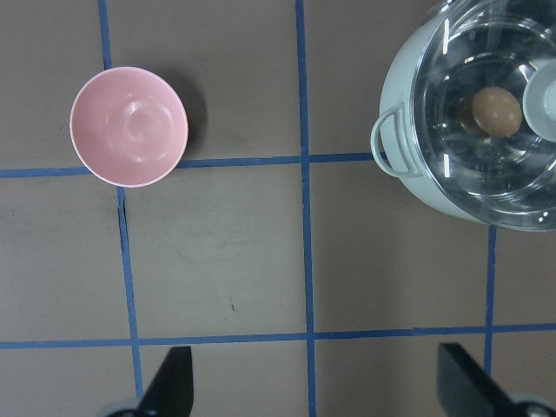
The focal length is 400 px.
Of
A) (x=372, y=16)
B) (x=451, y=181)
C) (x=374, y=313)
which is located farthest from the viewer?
(x=374, y=313)

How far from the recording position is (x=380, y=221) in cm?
52.1

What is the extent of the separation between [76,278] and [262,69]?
14.52 inches

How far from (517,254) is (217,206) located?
39.6 centimetres

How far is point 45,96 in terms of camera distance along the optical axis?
508mm

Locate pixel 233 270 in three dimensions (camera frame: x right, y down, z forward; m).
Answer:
(-0.064, 0.083, 0.533)

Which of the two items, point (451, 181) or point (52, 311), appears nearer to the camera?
point (451, 181)

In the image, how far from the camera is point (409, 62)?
0.393 metres

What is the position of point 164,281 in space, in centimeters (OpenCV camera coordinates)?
(-15.6, 9.9, 53.7)

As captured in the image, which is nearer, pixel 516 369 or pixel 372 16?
pixel 372 16

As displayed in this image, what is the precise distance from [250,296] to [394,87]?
315 millimetres

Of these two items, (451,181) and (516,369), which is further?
(516,369)

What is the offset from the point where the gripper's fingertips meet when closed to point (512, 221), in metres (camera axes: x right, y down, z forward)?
(0.209, -0.046, 0.225)

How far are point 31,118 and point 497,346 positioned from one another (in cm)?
68.1

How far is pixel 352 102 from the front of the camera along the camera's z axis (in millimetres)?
502

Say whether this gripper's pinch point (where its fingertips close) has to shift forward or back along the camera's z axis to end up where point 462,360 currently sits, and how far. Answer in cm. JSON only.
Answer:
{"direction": "back", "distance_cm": 3.1}

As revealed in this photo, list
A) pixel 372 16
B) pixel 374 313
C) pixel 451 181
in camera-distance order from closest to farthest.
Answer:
pixel 451 181
pixel 372 16
pixel 374 313

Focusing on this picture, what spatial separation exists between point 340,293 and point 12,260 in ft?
1.449

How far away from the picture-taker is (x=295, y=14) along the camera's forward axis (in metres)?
0.489

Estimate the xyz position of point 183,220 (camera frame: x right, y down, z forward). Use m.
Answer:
(-0.128, 0.016, 0.525)

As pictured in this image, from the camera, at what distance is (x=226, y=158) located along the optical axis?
0.513 meters

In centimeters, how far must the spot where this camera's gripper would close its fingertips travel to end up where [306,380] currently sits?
43.1

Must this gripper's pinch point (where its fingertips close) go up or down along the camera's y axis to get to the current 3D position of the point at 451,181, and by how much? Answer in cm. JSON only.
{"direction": "up", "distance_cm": 8.4}

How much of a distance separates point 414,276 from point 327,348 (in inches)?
6.01

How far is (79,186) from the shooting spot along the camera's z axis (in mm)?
522

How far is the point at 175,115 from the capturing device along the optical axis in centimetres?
47.8

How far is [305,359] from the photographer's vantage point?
1.798ft
